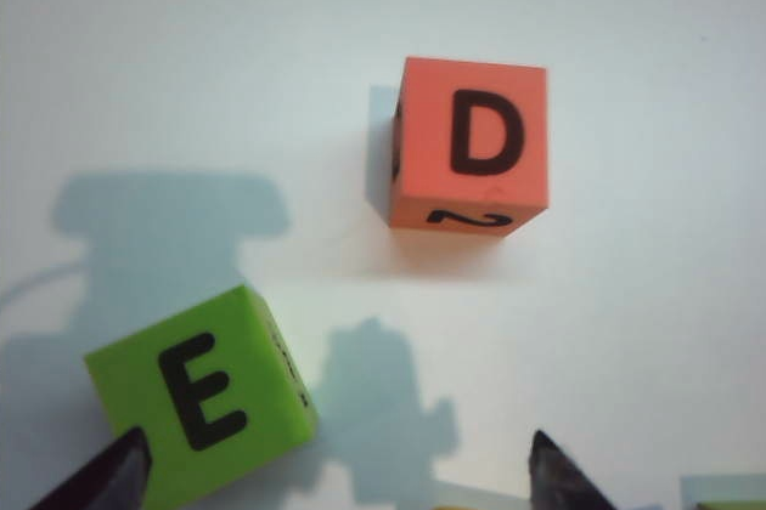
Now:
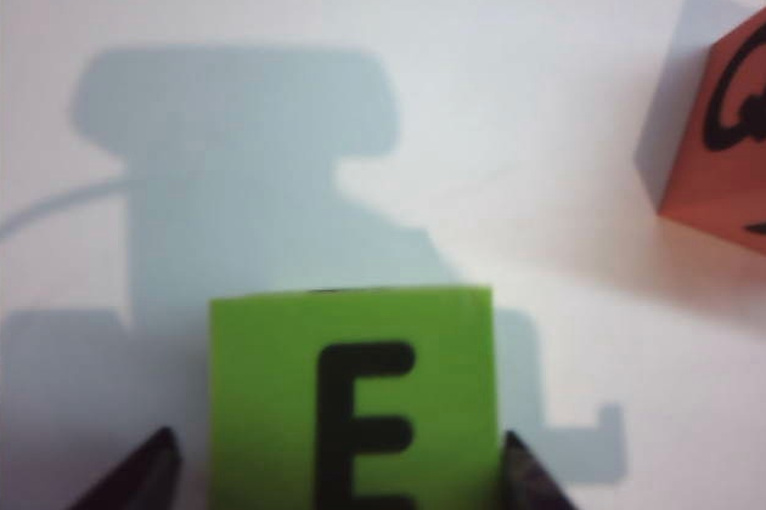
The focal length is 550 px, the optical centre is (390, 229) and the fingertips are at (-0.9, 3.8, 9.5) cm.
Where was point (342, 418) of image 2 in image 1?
[184, 386]
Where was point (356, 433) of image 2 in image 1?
[195, 390]
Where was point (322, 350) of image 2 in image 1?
[158, 356]
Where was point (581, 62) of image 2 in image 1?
[318, 146]
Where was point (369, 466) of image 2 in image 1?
[210, 404]
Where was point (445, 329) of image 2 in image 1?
[227, 318]
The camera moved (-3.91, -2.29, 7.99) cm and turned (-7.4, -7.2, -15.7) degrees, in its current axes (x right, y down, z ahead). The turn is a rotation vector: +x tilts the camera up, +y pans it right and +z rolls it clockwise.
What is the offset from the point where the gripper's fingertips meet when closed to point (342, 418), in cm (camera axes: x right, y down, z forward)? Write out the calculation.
Same point in image 1: (184, 386)
Lens distortion: small
Without the rotation = (184, 386) rotated by (7.4, 7.2, 15.7) degrees = (240, 259)
Parallax in y = 259 − 418 = -159 px
Pixels from centre = 259 − 229 = 30 px
Depth = (focal length × move down − pixels from centre × move ahead) ÷ parallax = (550 × (-2.29) − 30 × 7.99) ÷ (-159) = (-1259.5 − 239.7) ÷ (-159) = -1499.2 ÷ (-159) = 9.4 cm
Right of the camera = (x − centre x) × depth ÷ focal length = (342 − 390) × 9.4 ÷ 550 = -0.8 cm
Down from the camera = (y − centre y) × depth ÷ focal length = (418 − 229) × 9.4 ÷ 550 = 3.2 cm
Offset = (right, down, depth) − fingertips = (-0.8, 3.2, 9.4) − (-0.9, 3.8, 9.5) = (0.1, -0.6, -0.1) cm
Between the fingers? yes
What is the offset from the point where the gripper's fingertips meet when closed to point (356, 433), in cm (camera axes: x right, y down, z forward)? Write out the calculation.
Same point in image 1: (195, 390)
Lens distortion: small
Without the rotation = (195, 390) rotated by (7.4, 7.2, 15.7) degrees = (248, 266)
Parallax in y = 266 − 433 = -167 px
Pixels from centre = 266 − 229 = 37 px
Depth = (focal length × move down − pixels from centre × move ahead) ÷ parallax = (550 × (-2.29) − 37 × 7.99) ÷ (-167) = (-1259.5 − 295.63) ÷ (-167) = -1555.13 ÷ (-167) = 9.3 cm
Right of the camera = (x − centre x) × depth ÷ focal length = (356 − 390) × 9.3 ÷ 550 = -0.6 cm
Down from the camera = (y − centre y) × depth ÷ focal length = (433 − 229) × 9.3 ÷ 550 = 3.4 cm
Offset = (right, down, depth) − fingertips = (-0.6, 3.4, 9.3) − (-0.9, 3.8, 9.5) = (0.3, -0.4, -0.2) cm
Between the fingers? yes
